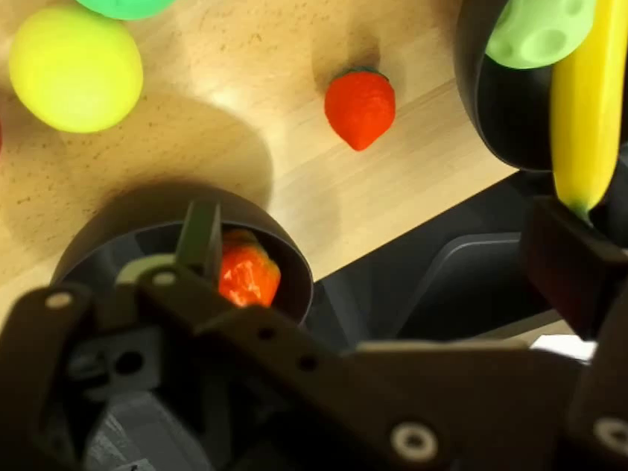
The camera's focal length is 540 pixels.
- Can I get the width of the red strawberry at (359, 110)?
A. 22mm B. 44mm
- B
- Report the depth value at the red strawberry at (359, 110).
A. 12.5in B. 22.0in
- A
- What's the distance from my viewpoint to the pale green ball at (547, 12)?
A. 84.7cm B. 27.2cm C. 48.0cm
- B
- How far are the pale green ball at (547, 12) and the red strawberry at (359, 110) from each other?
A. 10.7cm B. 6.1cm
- A
